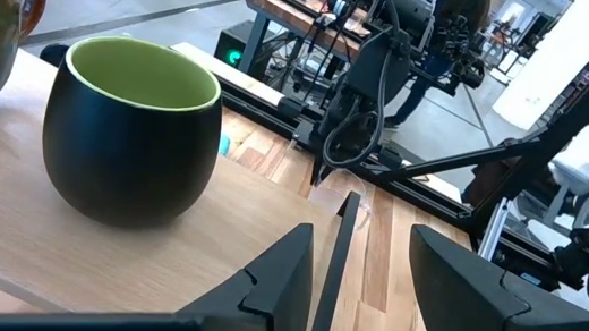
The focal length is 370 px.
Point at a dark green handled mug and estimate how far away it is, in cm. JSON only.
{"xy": [131, 129], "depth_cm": 19.9}
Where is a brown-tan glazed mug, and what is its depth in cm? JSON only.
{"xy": [3, 17], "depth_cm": 22.9}
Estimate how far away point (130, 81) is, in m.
0.251
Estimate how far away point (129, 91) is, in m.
0.254
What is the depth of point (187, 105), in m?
0.259
